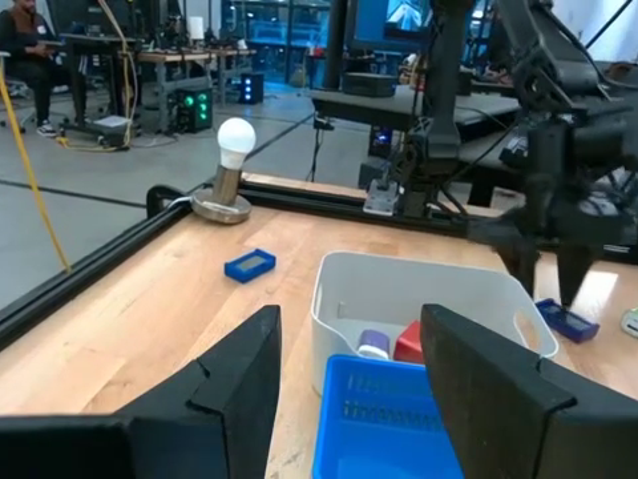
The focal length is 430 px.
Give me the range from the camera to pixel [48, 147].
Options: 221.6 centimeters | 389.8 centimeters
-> 389.8 centimeters
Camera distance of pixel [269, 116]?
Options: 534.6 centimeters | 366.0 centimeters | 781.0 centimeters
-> 534.6 centimeters
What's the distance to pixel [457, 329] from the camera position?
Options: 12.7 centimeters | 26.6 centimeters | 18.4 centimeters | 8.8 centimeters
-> 8.8 centimeters
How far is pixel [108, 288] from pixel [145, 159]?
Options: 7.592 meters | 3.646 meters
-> 3.646 meters
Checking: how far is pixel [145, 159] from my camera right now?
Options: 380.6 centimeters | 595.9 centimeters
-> 380.6 centimeters
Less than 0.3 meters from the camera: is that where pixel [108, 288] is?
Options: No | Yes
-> No
